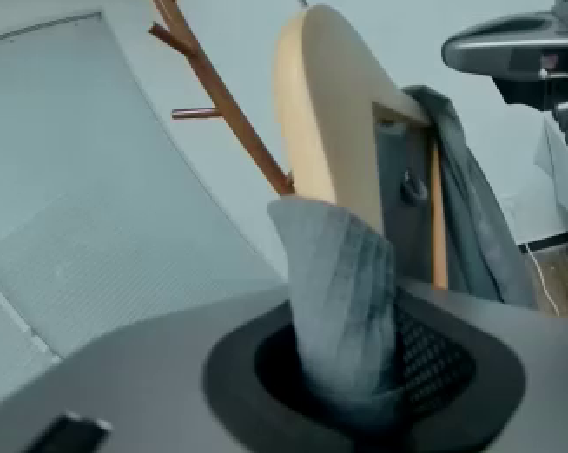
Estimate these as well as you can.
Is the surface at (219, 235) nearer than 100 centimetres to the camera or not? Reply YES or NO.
NO
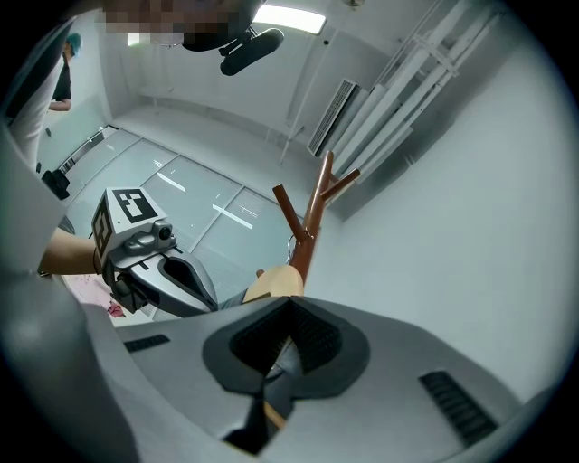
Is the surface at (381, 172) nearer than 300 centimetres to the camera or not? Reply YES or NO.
YES
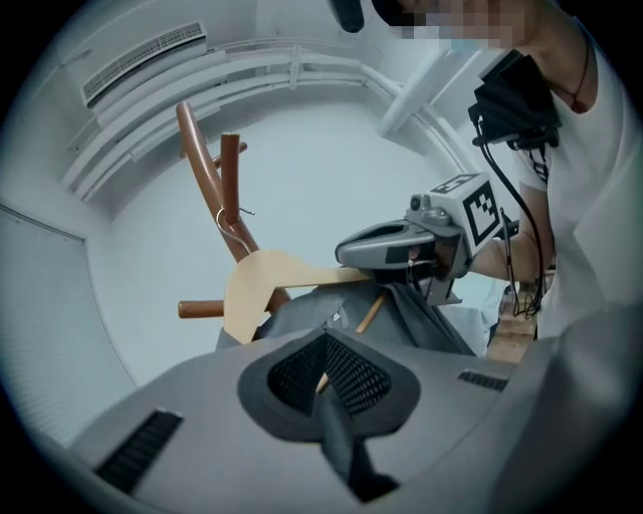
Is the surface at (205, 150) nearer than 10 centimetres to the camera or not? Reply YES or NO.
NO
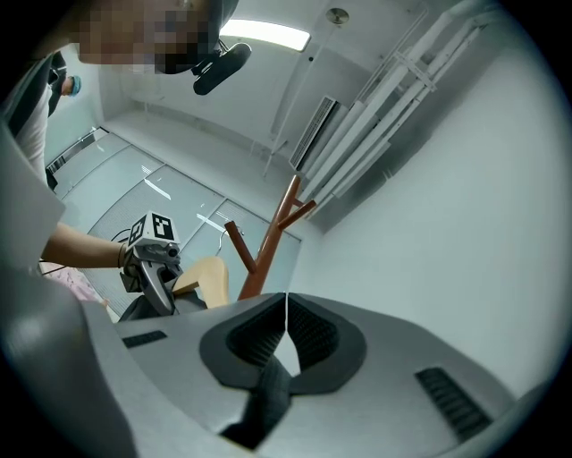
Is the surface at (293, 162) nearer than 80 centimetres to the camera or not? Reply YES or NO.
NO
